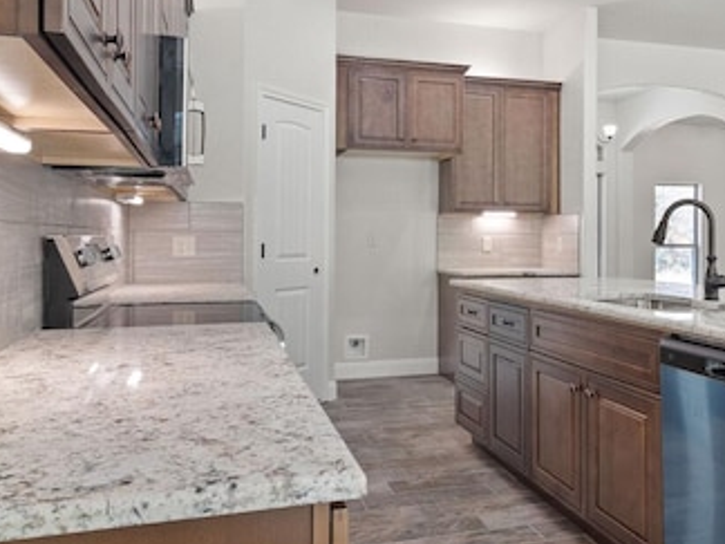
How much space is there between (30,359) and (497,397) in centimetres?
230

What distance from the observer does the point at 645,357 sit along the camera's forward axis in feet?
6.90

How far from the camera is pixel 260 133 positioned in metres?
4.26

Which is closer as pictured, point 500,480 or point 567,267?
point 500,480

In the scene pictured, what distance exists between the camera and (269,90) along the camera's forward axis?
4.33 m

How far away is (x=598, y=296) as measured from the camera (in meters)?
2.80

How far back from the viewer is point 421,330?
233 inches

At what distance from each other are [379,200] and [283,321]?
1.77 meters

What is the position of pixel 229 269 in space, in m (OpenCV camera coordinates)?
(-0.77, -0.01, 4.13)

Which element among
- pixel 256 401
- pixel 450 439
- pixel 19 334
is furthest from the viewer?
pixel 450 439

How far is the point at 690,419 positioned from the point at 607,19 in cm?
440

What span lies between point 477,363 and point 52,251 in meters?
2.19

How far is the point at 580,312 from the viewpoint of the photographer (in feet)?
8.22

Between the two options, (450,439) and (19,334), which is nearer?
(19,334)

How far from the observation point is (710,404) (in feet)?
5.93

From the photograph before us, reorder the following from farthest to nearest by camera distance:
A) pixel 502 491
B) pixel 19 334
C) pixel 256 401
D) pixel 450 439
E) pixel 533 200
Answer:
pixel 533 200, pixel 450 439, pixel 502 491, pixel 19 334, pixel 256 401

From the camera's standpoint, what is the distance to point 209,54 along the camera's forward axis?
13.4 feet

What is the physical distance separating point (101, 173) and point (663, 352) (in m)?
1.91

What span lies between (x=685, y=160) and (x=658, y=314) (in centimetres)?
794

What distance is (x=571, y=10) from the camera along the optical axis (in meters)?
5.32

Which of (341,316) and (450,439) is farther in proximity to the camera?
(341,316)

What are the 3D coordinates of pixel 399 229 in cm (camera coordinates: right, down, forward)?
(34, -37, 589)

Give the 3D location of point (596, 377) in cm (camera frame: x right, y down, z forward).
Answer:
(85, 38, 240)
